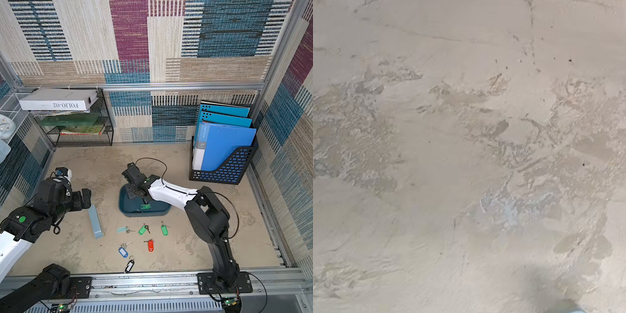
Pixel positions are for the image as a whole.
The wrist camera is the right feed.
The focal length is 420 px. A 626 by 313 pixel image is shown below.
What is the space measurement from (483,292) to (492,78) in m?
0.189

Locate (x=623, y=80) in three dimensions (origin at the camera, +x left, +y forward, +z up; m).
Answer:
(-0.148, 0.390, 0.071)

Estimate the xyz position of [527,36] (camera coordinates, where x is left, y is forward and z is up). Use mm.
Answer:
(-61, 432, 113)

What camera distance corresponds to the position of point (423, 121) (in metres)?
0.412

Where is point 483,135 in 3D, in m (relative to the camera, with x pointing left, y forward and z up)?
(-0.016, 0.394, 0.017)

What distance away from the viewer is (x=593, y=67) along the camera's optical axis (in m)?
0.402

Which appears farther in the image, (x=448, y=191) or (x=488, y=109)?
(x=488, y=109)

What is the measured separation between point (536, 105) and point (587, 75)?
0.059 meters

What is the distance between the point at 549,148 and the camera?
0.375 meters

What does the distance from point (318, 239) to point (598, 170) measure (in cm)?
23.4

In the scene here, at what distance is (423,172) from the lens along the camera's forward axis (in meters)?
0.390

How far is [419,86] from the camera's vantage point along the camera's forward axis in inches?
16.89

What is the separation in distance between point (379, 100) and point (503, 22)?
140 mm

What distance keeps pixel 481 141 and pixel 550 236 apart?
104 millimetres

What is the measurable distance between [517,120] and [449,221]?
106 mm

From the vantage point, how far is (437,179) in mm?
384

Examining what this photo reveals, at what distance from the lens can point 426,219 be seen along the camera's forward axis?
370 mm

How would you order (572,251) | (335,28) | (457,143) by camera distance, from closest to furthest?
(572,251)
(457,143)
(335,28)

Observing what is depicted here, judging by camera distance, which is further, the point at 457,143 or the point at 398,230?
the point at 457,143

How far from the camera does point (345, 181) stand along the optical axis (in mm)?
401

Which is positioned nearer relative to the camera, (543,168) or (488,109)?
(543,168)

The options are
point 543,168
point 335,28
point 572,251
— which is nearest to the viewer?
point 572,251

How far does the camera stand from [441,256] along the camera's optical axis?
35.4 cm
